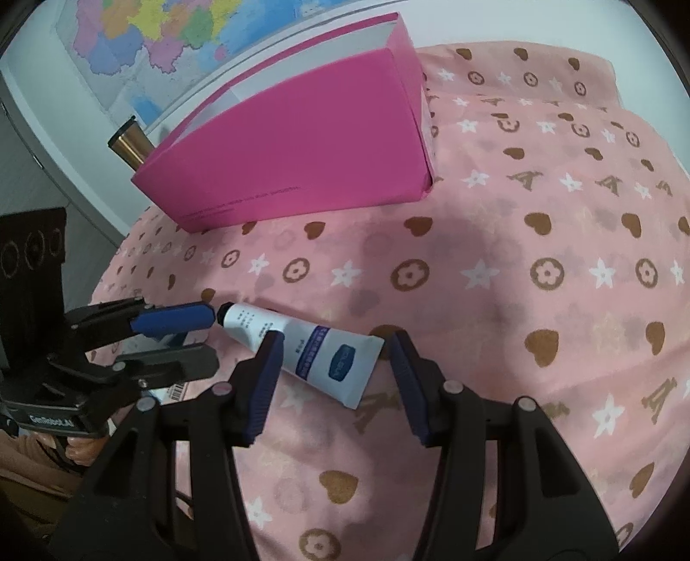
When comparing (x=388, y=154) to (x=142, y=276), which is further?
(x=142, y=276)

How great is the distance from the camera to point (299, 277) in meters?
0.176

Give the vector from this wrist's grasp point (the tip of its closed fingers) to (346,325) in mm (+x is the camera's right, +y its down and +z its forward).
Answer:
(5, -7, 12)

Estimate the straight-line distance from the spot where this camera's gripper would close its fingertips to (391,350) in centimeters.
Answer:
3.0

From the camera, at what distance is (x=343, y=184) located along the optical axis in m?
0.175

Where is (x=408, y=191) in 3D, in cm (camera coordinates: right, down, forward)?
(4.9, -5.3, 16.6)

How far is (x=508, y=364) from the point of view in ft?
0.305

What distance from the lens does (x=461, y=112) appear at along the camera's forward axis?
21.2cm

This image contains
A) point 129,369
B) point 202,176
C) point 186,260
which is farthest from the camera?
point 186,260

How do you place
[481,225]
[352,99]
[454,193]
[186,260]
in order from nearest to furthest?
[352,99] → [481,225] → [454,193] → [186,260]

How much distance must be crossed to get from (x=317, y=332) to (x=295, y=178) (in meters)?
0.111

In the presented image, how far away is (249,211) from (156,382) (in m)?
0.172

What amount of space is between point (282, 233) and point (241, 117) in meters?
0.100

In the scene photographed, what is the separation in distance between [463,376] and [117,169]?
1203 mm

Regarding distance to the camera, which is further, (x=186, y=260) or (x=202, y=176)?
(x=186, y=260)

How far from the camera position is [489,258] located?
126 mm

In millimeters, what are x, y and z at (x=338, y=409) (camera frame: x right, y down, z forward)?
(2, 66, 114)

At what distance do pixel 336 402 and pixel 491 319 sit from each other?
84 millimetres

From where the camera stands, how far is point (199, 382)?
15.7cm

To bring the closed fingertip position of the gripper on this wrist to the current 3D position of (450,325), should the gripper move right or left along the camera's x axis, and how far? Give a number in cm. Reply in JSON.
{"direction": "right", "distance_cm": 5.4}

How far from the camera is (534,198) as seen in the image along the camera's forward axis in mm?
130

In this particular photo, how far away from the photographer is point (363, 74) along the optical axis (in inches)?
4.05

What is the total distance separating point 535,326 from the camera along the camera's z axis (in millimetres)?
95

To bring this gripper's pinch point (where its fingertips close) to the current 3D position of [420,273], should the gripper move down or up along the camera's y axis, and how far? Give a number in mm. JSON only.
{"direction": "up", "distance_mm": 35}

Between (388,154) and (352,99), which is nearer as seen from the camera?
(352,99)

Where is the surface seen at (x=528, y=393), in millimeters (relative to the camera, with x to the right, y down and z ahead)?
(82, 52, 81)

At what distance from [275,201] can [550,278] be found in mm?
201
